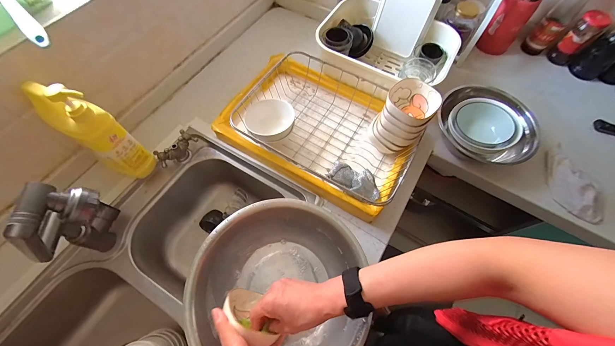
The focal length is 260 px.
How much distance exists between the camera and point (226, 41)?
32.71 inches

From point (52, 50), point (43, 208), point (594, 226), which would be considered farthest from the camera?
point (594, 226)

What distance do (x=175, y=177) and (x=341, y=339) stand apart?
1.668 ft

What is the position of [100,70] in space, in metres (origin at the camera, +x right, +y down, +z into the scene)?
(-0.453, -0.224, 0.572)

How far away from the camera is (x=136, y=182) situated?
0.612 m

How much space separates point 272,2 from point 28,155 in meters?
0.821

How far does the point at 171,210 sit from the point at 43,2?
0.480 m

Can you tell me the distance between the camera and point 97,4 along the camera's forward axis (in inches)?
20.22

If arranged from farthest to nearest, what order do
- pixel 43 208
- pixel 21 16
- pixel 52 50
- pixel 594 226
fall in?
pixel 594 226
pixel 52 50
pixel 21 16
pixel 43 208

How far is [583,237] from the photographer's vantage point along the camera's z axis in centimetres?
61.8

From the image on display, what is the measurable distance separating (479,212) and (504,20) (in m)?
0.606

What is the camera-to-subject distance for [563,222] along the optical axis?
615mm

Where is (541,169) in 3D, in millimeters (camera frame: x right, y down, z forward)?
(558, -8, 624)

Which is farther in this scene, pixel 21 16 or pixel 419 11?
pixel 419 11

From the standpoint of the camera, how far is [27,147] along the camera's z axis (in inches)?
20.23

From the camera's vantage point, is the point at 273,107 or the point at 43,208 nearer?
the point at 43,208

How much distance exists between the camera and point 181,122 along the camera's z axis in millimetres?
705

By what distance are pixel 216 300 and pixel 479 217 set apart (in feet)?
3.009

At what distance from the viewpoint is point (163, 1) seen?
2.038ft

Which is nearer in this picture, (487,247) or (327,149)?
(487,247)

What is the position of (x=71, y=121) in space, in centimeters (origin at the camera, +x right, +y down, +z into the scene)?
(-39.9, -8.6, 44.2)

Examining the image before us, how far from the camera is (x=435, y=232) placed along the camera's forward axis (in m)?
1.171

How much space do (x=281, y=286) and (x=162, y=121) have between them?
1.892ft
